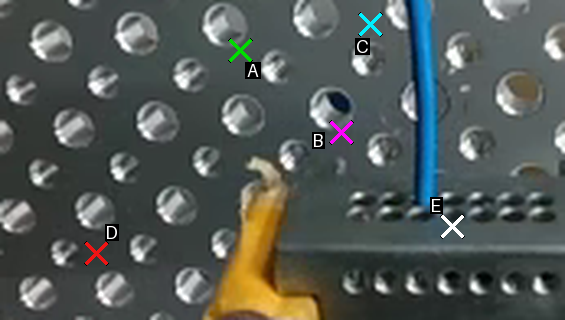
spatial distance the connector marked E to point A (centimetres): 10.6
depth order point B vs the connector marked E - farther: point B
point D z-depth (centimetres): 24.1
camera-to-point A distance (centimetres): 21.0
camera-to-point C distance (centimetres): 19.9
